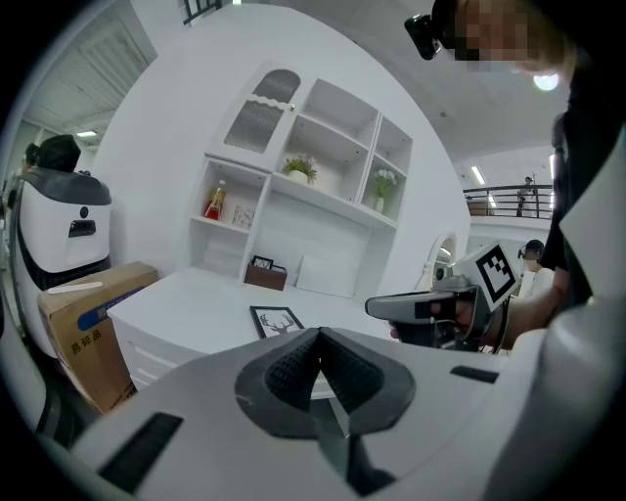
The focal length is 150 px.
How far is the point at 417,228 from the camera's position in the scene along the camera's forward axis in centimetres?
110.4

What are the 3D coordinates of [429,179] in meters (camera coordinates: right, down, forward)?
(1.058, -0.678, 1.079)

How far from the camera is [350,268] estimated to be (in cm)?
97.0

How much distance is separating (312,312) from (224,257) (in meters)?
0.563

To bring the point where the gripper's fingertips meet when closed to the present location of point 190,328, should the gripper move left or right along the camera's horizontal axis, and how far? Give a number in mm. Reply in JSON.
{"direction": "left", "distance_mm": 314}

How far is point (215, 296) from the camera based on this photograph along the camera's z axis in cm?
46.3

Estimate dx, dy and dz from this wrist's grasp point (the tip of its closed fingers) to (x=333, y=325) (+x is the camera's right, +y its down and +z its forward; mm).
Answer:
(61, 232, 432)

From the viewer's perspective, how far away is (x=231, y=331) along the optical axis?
1.088ft

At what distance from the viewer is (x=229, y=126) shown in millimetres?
447

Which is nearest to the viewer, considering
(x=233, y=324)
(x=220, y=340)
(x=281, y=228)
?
(x=220, y=340)

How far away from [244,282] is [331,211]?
0.637 metres

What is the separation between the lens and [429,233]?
117.4cm

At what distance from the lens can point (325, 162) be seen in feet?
2.710

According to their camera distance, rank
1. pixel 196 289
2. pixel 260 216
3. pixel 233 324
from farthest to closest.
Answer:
pixel 260 216 → pixel 196 289 → pixel 233 324

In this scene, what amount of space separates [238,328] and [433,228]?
1644mm

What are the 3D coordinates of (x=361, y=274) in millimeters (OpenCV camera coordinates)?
(307, 146, 954)

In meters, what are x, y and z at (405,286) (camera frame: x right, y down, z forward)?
(0.800, 0.298, 1.177)

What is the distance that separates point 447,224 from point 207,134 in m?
2.183

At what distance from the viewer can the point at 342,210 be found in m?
0.798

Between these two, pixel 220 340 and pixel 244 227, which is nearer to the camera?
pixel 220 340

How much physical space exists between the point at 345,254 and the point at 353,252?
0.196 feet

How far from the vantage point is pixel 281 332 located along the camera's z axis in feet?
1.299

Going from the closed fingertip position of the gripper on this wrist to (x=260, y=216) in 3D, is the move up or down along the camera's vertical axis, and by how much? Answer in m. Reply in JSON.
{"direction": "up", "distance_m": 0.217}

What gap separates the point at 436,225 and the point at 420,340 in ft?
5.000

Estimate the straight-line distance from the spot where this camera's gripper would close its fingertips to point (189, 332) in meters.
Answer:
0.366

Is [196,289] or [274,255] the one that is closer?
[196,289]
